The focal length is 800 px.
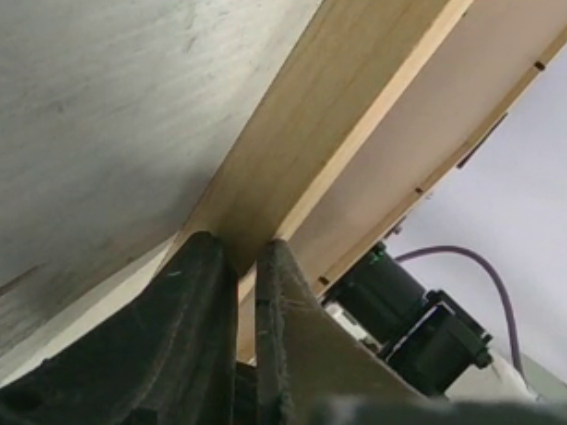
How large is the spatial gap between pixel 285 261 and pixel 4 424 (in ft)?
0.294

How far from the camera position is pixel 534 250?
94.1 cm

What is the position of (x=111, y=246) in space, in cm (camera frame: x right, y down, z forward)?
(-2.8, 0.5, 13.2)

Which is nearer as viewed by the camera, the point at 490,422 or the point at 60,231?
the point at 490,422

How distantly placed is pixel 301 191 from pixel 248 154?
0.012 m

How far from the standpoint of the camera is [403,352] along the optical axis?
0.660 metres

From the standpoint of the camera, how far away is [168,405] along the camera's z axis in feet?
0.254

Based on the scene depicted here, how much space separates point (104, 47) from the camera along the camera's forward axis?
8.0 cm

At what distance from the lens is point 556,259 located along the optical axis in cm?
93.2

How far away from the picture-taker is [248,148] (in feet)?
0.467

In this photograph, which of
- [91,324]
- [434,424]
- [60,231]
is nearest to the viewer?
[434,424]

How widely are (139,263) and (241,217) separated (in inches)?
0.84

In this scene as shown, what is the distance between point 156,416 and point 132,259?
3.07 inches

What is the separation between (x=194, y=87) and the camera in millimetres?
108

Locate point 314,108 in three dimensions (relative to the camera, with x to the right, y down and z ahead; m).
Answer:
(0.005, -0.018, 0.133)

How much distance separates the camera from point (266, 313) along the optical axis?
104 millimetres

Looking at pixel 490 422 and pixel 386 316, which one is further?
pixel 386 316

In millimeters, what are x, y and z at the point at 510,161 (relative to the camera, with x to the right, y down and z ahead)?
(258, -59, 912)

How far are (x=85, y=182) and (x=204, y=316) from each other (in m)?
0.024

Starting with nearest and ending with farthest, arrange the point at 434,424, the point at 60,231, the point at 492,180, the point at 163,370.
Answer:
1. the point at 434,424
2. the point at 163,370
3. the point at 60,231
4. the point at 492,180

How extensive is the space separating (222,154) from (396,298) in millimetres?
543

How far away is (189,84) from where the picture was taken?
0.106 metres

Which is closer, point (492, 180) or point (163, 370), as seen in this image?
point (163, 370)
